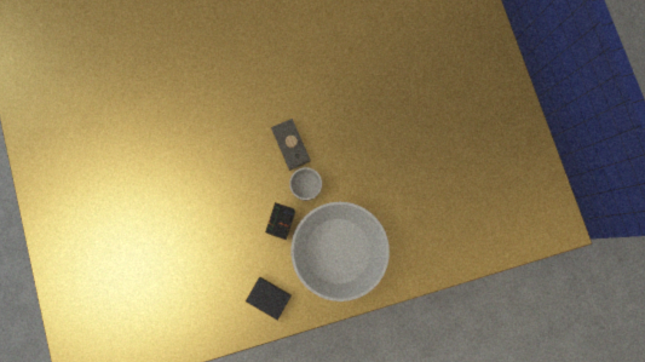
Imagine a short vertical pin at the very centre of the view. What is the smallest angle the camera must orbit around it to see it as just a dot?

7°.

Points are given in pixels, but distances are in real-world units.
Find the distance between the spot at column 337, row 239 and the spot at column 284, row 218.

11.7 cm.

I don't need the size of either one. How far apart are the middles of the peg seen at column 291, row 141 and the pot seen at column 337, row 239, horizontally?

19.5 cm.

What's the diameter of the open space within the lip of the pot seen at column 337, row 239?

14.2 cm.

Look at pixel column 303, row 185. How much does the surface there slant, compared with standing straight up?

90°.

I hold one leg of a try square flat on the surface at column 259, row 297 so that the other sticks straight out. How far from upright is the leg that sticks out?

0°.

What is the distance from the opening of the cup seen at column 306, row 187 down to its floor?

3.5 cm.

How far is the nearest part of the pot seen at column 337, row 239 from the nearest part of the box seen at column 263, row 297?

3.9 cm.

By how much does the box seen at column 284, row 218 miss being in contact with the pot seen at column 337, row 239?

1.1 cm.

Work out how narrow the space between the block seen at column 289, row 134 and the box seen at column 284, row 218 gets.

6.3 cm.

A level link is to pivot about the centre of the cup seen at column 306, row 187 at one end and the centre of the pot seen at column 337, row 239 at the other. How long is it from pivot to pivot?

11.9 cm.

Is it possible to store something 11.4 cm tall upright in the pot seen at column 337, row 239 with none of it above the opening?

No.

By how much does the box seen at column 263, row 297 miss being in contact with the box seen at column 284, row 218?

6.9 cm.

